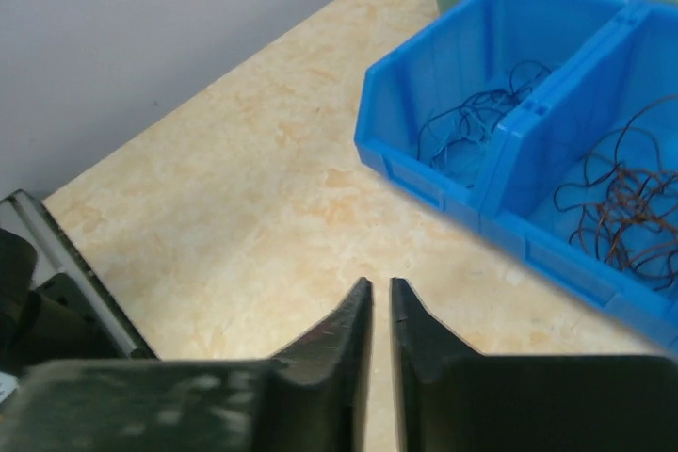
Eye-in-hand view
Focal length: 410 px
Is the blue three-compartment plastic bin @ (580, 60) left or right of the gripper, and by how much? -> Right: 152 mm.
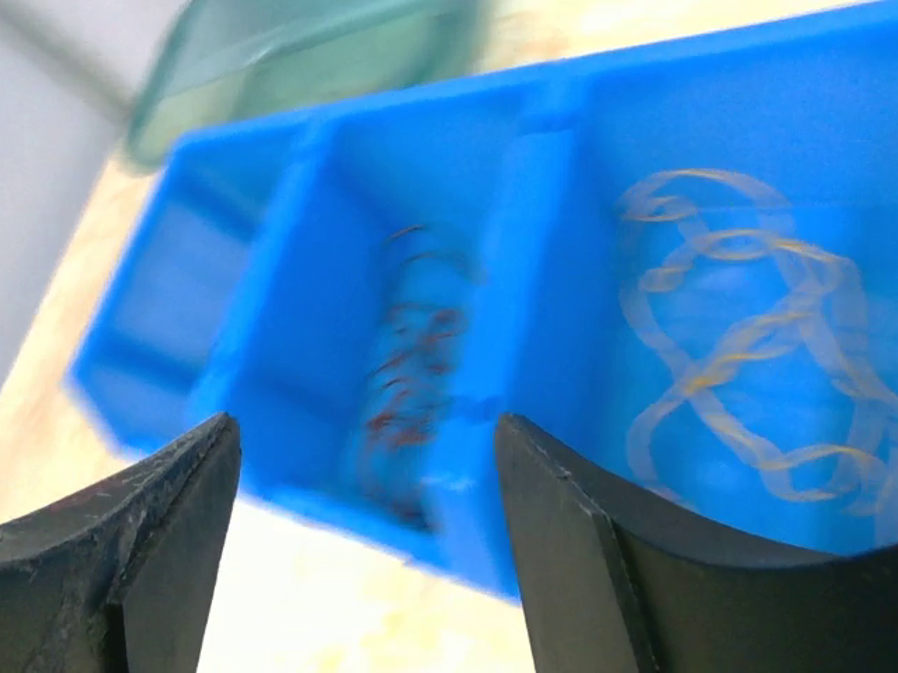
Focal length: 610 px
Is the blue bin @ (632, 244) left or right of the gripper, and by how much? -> Right: 141 mm.
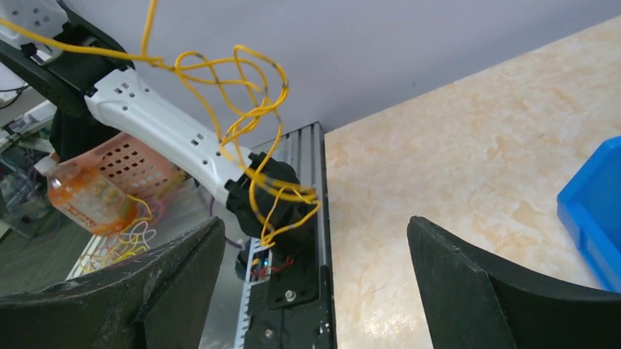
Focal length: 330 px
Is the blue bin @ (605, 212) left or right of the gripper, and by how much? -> Right: 269 mm.
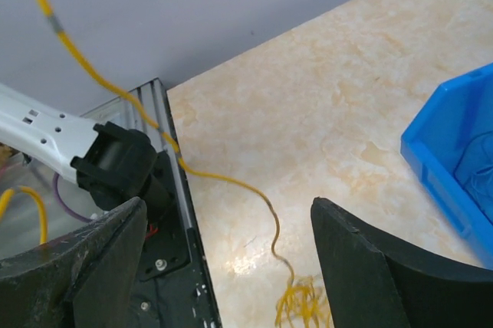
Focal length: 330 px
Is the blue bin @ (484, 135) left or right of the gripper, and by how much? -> Right: 274 mm.
